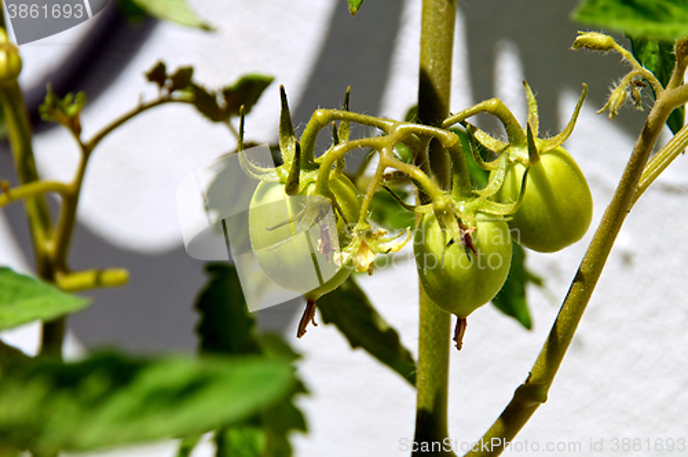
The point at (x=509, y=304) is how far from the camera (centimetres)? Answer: about 30.8 centimetres
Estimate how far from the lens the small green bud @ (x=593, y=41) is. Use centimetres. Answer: about 25.2 centimetres
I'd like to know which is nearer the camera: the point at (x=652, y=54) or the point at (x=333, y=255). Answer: the point at (x=333, y=255)
